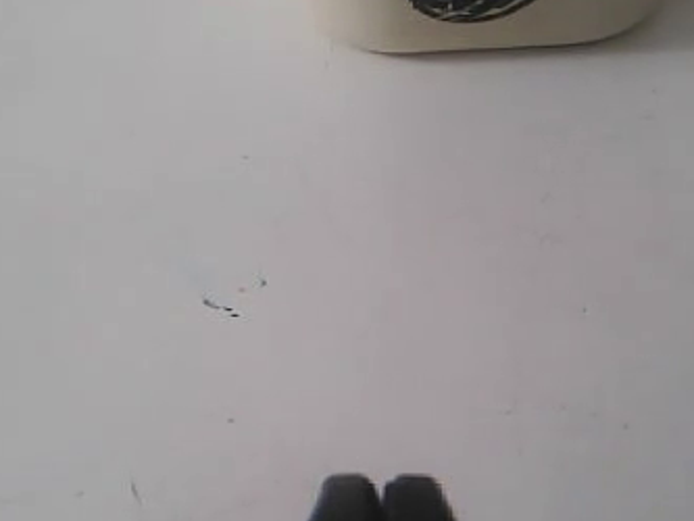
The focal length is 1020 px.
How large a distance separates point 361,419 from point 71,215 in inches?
5.48

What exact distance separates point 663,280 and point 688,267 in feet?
0.03

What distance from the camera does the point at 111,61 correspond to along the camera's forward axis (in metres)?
0.44

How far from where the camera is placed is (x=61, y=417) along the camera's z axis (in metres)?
0.29

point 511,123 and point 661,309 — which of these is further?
point 511,123

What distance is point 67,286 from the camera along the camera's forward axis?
0.34 meters

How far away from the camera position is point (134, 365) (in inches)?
12.09

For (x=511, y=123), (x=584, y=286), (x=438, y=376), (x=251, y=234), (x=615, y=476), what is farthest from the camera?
(x=511, y=123)

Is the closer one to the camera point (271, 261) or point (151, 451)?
point (151, 451)

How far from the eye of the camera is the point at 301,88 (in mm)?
417

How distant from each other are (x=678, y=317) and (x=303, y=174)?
14.2 centimetres

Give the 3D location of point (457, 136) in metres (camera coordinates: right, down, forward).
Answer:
(0.042, -0.047, 0.387)

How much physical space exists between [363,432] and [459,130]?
150 millimetres

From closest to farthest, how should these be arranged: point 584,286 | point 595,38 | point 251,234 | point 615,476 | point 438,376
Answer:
point 615,476
point 438,376
point 584,286
point 251,234
point 595,38

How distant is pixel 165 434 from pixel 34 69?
0.21 metres

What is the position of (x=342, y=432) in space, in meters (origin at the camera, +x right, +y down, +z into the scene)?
(-0.001, 0.048, 0.284)

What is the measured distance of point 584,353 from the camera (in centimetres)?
30.2

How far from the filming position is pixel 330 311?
32.0 centimetres

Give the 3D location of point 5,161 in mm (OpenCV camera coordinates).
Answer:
(-128, -37, 389)

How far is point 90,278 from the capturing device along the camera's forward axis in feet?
1.11

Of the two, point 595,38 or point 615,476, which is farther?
point 595,38

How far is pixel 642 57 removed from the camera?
1.381ft

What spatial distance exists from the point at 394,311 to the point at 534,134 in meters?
0.11
